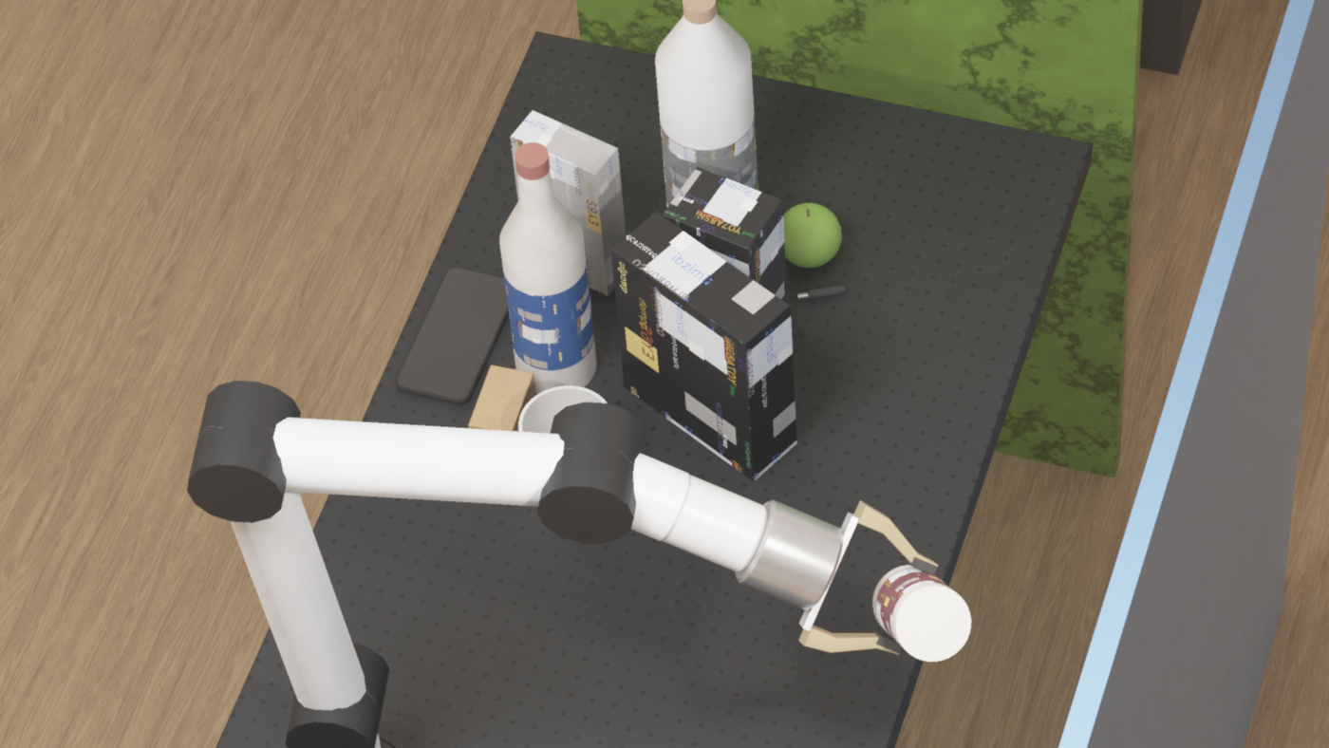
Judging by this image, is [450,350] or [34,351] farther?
[34,351]

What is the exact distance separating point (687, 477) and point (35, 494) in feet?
5.515

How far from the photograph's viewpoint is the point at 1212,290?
349.0 centimetres

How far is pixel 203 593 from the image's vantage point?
4.806m

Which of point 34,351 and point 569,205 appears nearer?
point 569,205

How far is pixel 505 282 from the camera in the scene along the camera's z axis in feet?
12.942

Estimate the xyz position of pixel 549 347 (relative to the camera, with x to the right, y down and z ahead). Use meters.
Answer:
(-0.106, -0.024, 3.977)

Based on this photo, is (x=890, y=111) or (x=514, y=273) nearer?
(x=514, y=273)

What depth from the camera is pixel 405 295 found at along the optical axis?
5.054 meters

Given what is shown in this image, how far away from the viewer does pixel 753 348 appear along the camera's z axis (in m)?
3.818

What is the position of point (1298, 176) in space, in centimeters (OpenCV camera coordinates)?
(56.6, -17.7, 386.6)

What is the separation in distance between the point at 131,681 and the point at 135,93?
34.07 inches

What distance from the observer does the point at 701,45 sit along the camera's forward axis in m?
3.927

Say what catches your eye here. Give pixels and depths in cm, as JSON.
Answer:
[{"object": "plug", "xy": [822, 292], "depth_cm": 408.5}]

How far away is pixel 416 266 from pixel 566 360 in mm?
1109

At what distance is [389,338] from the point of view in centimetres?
501.6

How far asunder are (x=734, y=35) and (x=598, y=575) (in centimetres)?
50.9

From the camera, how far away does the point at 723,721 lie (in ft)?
12.477
